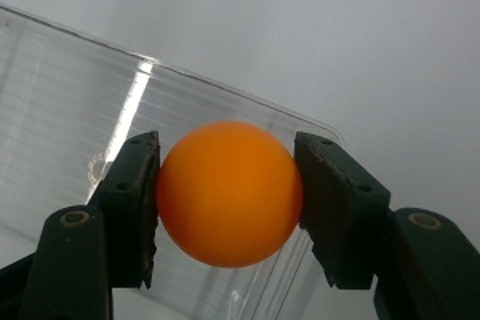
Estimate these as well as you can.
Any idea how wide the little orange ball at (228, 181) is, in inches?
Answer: 1.3
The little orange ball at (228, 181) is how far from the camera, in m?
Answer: 0.073
